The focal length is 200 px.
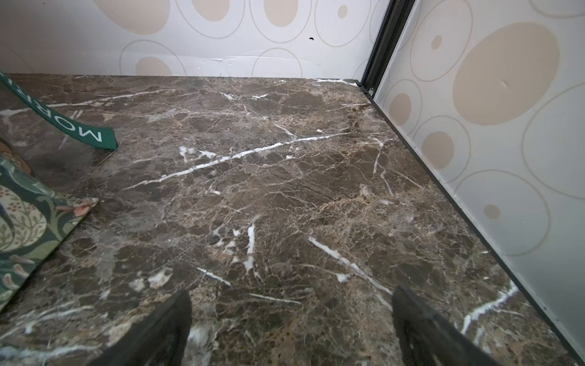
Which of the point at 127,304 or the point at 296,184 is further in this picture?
the point at 296,184

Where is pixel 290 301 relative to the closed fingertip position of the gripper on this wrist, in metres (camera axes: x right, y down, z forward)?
(-0.001, 0.035, 0.062)

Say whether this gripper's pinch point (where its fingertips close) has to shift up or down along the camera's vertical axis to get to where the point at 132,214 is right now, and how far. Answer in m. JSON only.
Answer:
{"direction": "up", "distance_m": 0.023}

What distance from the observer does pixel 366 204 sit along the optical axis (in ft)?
0.73

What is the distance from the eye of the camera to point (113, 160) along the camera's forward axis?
0.22m

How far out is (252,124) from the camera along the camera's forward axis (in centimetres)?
28.5

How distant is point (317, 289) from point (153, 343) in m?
0.12

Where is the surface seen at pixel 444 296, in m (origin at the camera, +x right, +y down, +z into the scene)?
(0.130, 0.090, 0.173)

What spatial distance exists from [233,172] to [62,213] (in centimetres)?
14.1

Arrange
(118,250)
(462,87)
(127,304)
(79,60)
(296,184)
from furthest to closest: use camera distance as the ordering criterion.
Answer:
(79,60), (462,87), (296,184), (118,250), (127,304)

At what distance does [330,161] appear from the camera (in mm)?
259

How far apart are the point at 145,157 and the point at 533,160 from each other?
43.1 centimetres

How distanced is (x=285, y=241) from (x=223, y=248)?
54mm

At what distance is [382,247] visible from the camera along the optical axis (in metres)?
0.20

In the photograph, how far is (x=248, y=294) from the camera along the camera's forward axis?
15.7 centimetres

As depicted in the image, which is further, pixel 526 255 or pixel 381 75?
pixel 381 75

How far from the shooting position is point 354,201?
0.22 metres

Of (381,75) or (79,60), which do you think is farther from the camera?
(381,75)

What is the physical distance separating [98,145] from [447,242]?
0.38 metres

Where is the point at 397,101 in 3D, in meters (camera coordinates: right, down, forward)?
(0.211, -0.149, 0.408)

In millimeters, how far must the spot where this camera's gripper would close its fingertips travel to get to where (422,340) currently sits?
52

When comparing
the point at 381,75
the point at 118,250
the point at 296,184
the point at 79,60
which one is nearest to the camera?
the point at 118,250

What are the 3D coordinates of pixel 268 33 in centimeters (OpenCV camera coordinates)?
(-4.0, -24.6, 36.6)

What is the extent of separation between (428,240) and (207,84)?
14.39 inches

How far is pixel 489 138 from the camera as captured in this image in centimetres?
26.4

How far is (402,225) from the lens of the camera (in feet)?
0.69

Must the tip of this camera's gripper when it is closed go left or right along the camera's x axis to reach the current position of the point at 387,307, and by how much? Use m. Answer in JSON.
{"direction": "right", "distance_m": 0.076}
